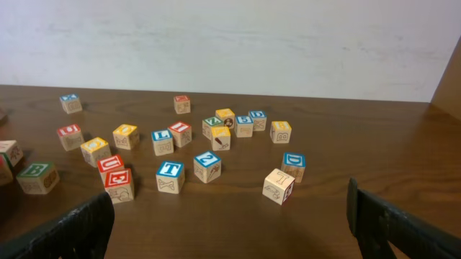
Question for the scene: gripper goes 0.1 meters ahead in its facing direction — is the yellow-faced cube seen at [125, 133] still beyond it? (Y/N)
Y
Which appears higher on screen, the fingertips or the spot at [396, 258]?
the fingertips
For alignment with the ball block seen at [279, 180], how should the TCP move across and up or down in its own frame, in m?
right: 0.065 meters, down: 0.119 meters
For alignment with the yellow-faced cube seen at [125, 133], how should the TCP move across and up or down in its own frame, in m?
left: 0.171 meters, down: 0.096 meters
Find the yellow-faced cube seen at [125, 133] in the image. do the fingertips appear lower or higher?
lower
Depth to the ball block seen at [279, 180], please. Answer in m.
0.306 meters
